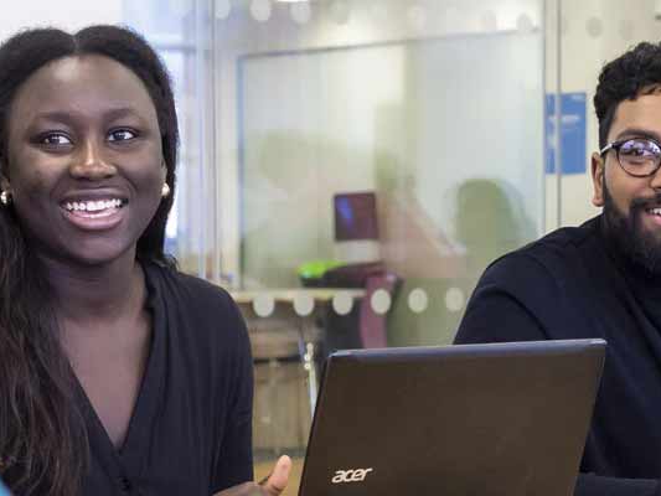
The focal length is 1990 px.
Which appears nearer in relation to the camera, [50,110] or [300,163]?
[50,110]

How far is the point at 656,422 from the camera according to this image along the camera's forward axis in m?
2.75

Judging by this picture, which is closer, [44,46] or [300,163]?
[44,46]

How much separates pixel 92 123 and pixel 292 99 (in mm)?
1726

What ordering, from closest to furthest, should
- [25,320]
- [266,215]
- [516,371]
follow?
[516,371]
[25,320]
[266,215]

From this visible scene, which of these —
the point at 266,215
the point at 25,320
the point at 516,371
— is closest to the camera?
the point at 516,371

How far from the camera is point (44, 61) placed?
2.62m

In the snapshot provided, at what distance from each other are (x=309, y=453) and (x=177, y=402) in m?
0.62

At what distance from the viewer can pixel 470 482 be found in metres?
2.07

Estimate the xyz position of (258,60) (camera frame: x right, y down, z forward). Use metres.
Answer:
(-0.15, -0.39, 4.22)

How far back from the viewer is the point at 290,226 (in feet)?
14.3

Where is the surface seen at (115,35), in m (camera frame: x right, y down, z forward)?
(-0.28, -0.28, 2.67)

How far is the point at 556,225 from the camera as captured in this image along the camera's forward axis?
193 inches

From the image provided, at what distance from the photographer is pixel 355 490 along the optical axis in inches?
80.0

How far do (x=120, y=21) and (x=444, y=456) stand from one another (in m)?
1.46

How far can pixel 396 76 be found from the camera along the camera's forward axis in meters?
4.53

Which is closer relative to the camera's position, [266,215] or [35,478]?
[35,478]

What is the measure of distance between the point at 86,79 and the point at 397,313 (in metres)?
2.09

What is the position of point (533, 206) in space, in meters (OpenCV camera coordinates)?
(0.50, -0.10, 4.86)

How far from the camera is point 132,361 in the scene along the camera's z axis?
2636mm

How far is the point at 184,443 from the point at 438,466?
24.6 inches

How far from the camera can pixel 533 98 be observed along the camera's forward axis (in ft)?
15.8

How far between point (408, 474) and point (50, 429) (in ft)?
1.83
